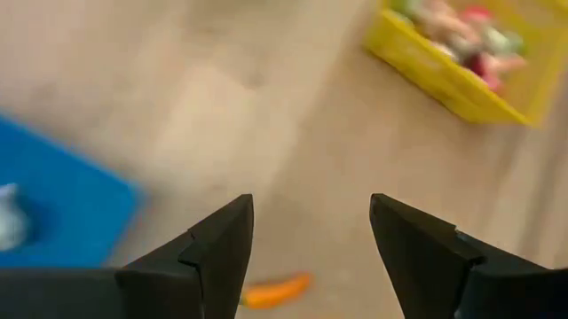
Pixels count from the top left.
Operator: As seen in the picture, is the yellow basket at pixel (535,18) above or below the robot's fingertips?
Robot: Above.
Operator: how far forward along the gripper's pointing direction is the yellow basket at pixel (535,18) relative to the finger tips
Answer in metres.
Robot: Approx. 0.180m.
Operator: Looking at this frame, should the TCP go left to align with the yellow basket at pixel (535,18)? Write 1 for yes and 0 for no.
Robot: 0
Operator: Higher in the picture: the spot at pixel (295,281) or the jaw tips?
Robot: The jaw tips.
